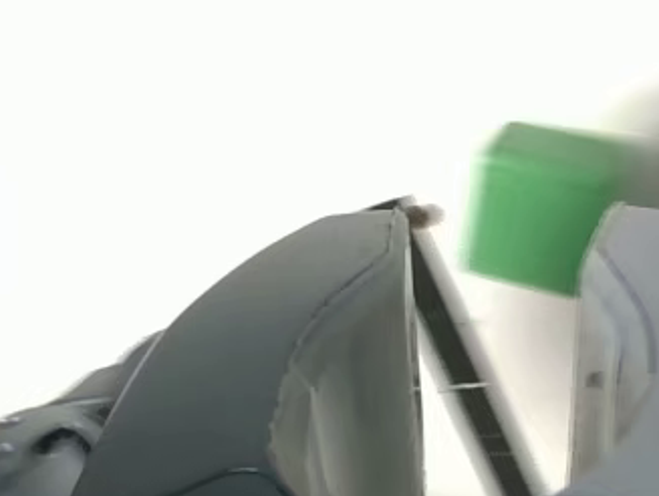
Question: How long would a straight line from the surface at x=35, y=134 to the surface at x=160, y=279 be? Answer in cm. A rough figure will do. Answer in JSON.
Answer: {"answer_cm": 8}

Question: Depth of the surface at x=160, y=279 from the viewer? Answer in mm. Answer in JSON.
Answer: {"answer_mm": 347}

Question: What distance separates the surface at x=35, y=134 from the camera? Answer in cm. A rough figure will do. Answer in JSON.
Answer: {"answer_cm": 34}

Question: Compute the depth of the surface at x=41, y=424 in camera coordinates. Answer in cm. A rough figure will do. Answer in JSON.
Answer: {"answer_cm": 28}

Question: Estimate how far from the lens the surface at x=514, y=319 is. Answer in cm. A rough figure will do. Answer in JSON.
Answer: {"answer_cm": 29}

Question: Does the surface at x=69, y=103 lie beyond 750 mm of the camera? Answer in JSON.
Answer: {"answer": false}

